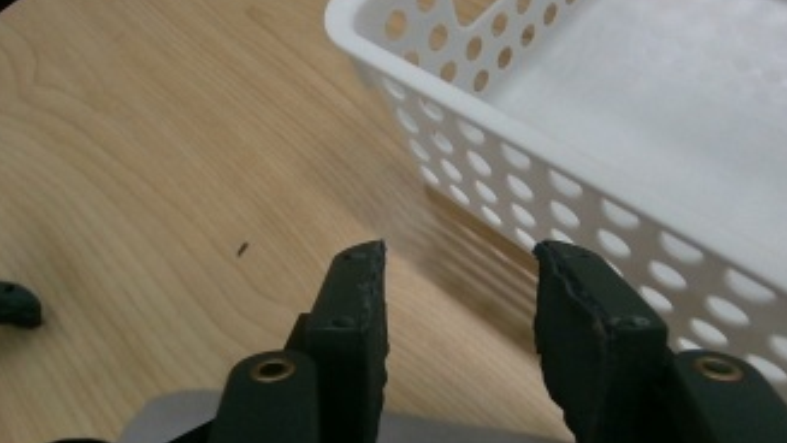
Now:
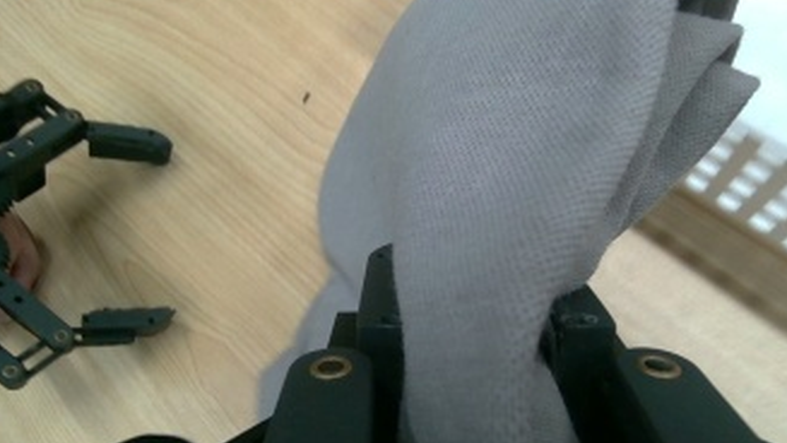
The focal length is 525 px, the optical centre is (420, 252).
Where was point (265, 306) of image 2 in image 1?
out of view
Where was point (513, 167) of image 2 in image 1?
moved
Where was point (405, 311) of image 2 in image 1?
moved
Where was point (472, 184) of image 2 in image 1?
moved
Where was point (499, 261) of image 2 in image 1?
moved
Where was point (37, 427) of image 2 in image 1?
out of view
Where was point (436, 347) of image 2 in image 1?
moved
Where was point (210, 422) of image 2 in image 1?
out of view
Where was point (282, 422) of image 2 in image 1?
on the gripper
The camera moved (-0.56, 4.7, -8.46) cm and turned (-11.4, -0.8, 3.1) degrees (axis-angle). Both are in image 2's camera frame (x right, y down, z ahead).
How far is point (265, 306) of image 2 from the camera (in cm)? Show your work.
In image 1: out of view, so can't triangulate
Depth ≈ 26.2 cm
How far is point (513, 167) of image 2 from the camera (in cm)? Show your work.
In image 1: it moved, so can't triangulate
Depth ≈ 7.9 cm
